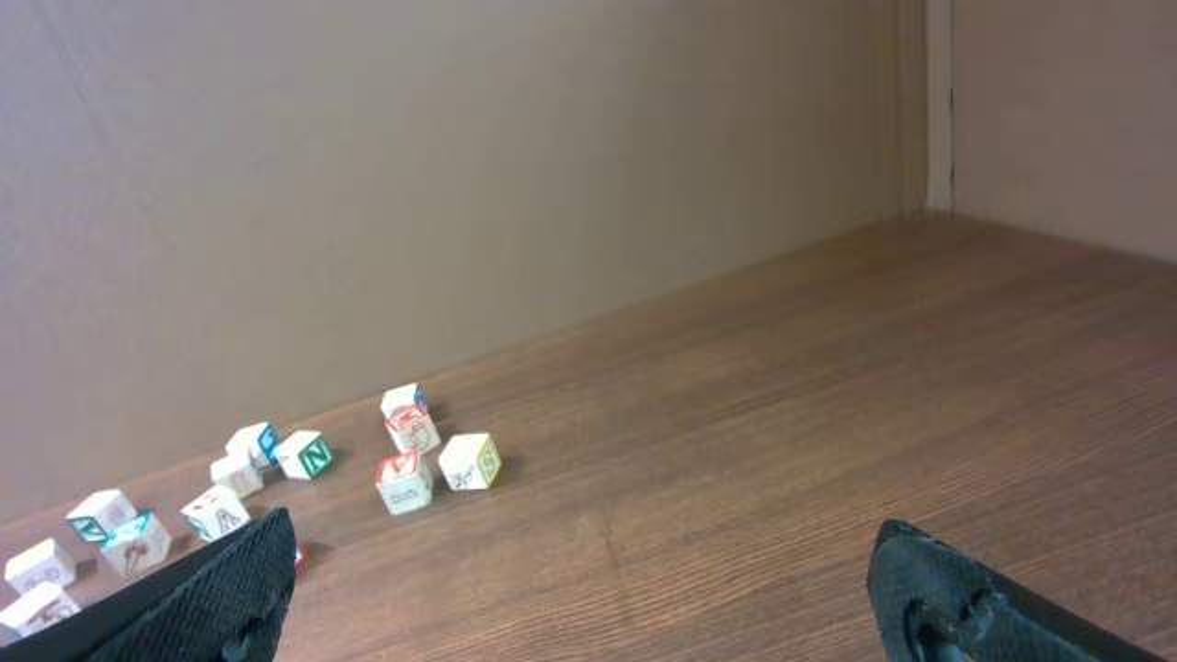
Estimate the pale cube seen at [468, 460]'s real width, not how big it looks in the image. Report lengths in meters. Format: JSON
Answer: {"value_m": 0.042}
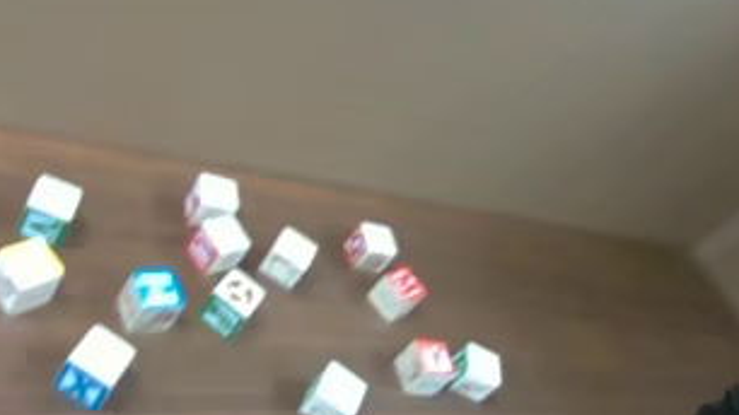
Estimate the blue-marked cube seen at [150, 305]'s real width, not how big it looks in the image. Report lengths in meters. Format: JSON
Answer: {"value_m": 0.043}
